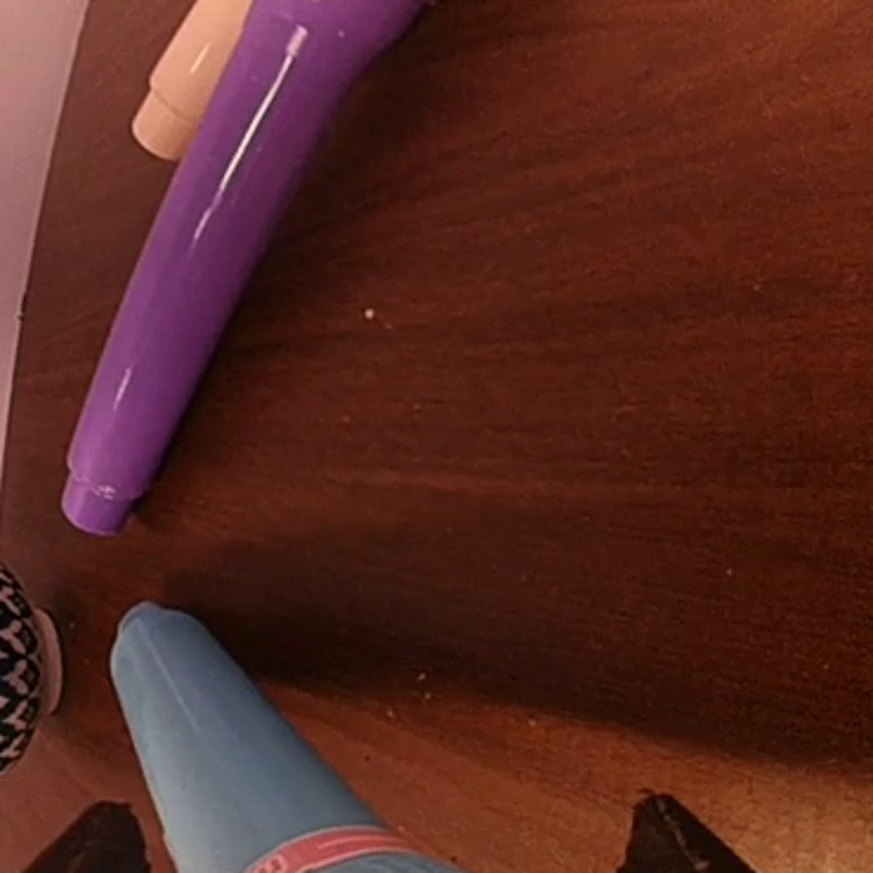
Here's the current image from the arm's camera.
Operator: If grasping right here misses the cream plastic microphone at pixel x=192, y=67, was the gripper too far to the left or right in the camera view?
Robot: right
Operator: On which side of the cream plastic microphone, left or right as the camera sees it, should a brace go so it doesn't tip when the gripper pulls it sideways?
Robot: right
